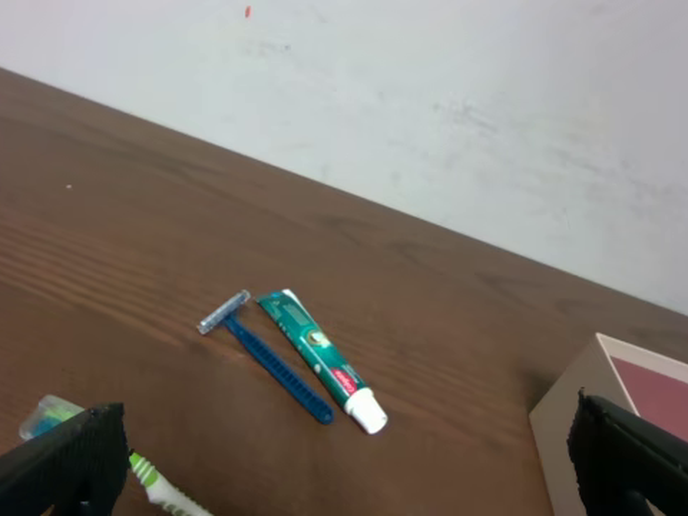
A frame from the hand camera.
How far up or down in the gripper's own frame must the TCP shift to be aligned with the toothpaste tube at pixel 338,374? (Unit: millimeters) Go 138 millimeters down.
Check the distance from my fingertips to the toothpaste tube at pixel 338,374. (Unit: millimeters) The toothpaste tube at pixel 338,374 is 227 millimeters away.
